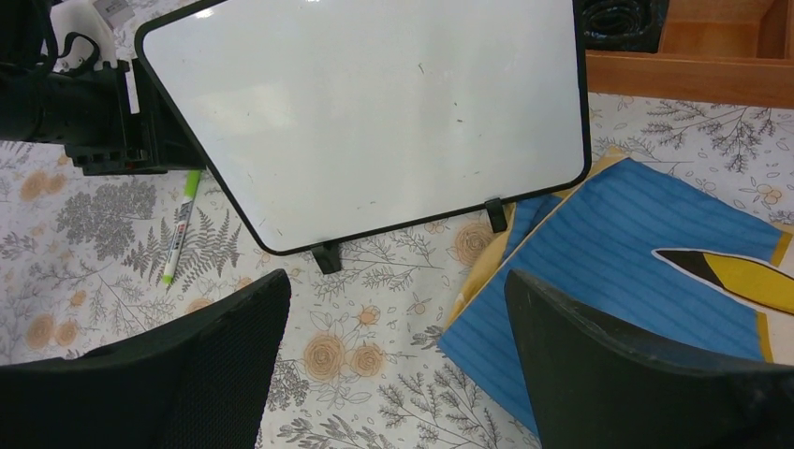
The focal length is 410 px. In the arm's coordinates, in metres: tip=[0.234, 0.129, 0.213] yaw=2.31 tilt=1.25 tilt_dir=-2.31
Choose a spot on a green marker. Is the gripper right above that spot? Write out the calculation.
Green marker: pixel (185, 210)
Where the gripper would land: (464, 334)
Gap right in the image ≈ -0.309 m
Gap up in the image ≈ 0.148 m
Image right, in the arm's axes = (cos(yaw), sin(yaw)) = (cos(2.31), sin(2.31)) = (-0.674, 0.739)
Image up, in the arm's axes = (-sin(yaw), cos(yaw)) = (-0.739, -0.674)
Move = gap right × image right + gap up × image up = -0.309 × (-0.674, 0.739) + 0.148 × (-0.739, -0.674) = (0.099, -0.328) m
Goal = tip + move = (0.234, 0.129) + (0.099, -0.328) = (0.333, -0.199) m
Distance to move = √(0.099² + (-0.328)²) = 0.343 m
Lined up (within 0.02 m)? 0.343 ≥ 0.02, so no
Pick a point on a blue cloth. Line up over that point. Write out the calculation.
Blue cloth: pixel (635, 212)
Where the gripper would land: (464, 334)
Gap right in the image ≈ 0.141 m
Gap up in the image ≈ 0.091 m
Image right, in the arm's axes = (cos(yaw), sin(yaw)) = (cos(2.31), sin(2.31)) = (-0.674, 0.739)
Image up, in the arm's axes = (-sin(yaw), cos(yaw)) = (-0.739, -0.674)
Move = gap right × image right + gap up × image up = 0.141 × (-0.674, 0.739) + 0.091 × (-0.739, -0.674) = (-0.162, 0.043) m
Goal = tip + move = (0.234, 0.129) + (-0.162, 0.043) = (0.072, 0.172) m
Distance to move = √((-0.162)² + 0.043²) = 0.168 m
Lined up before the move (within 0.02 m)? 0.168 ≥ 0.02, so no
